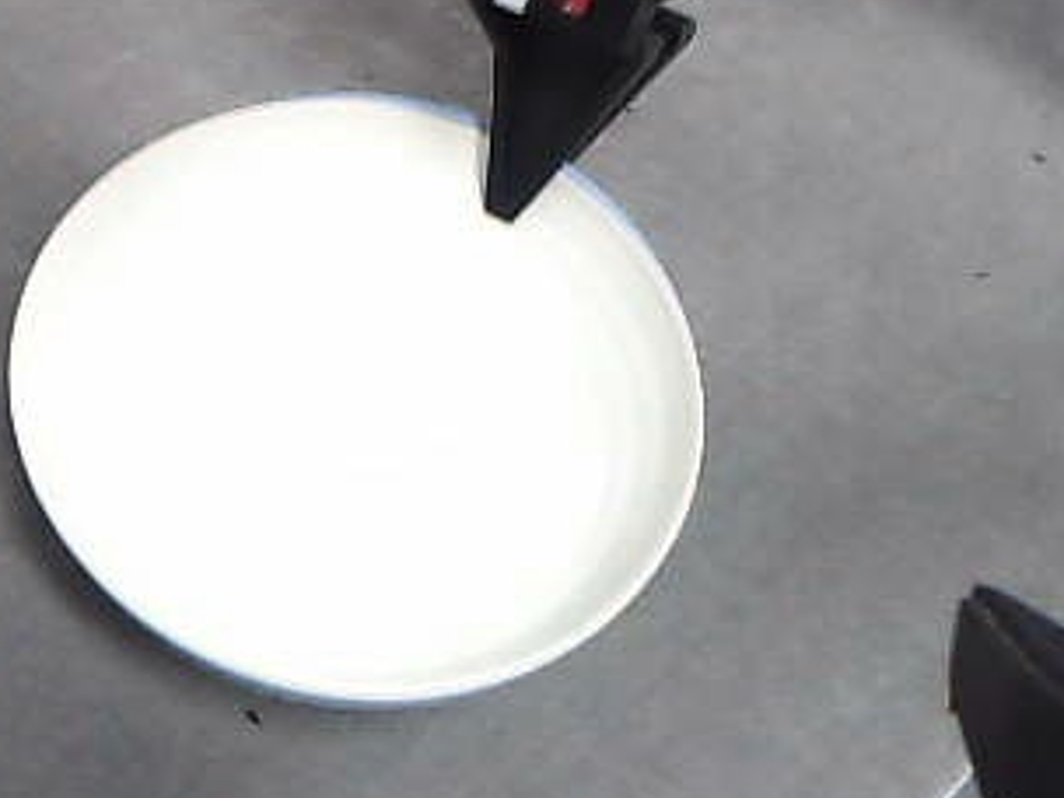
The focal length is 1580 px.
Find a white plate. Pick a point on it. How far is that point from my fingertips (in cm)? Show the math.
Where the fingertips would meet: at (386, 642), depth ≈ 12.3 cm
White plate: at (365, 435), depth ≈ 50.6 cm
Ahead = object depth - fingertip depth = 50.6 - 12.3 = 38.3 cm
Right of the fingertips ≈ -0.4 cm
Down from the fingertips ≈ 2.6 cm
Distance = √(ahead² + right² + down²) = √(38.3² + (-0.4)² + 2.6²) = 38.4 cm
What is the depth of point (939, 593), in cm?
50.8
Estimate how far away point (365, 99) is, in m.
0.561
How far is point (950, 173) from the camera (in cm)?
63.0
